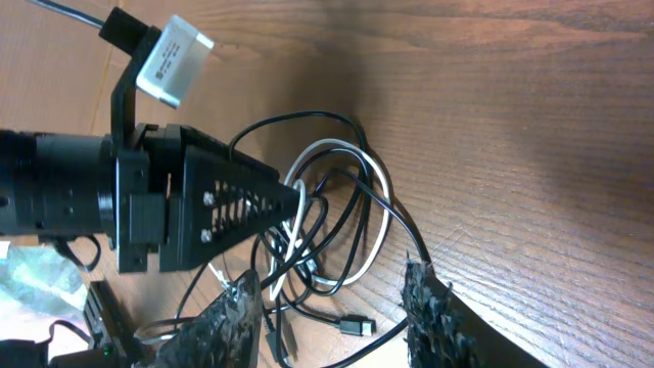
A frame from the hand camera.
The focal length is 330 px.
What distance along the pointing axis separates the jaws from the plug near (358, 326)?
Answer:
Roughly 7.9 cm ahead of the tips.
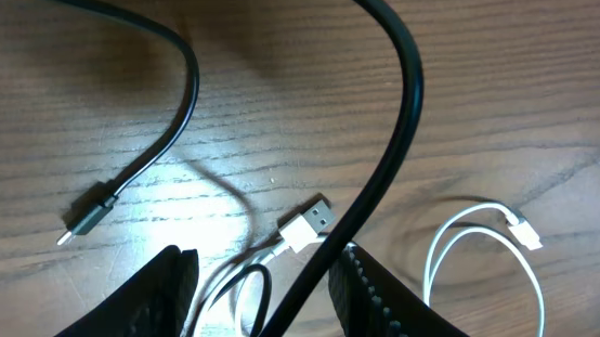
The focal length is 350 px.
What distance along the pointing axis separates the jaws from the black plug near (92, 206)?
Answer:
Roughly 4.6 cm ahead of the tips.
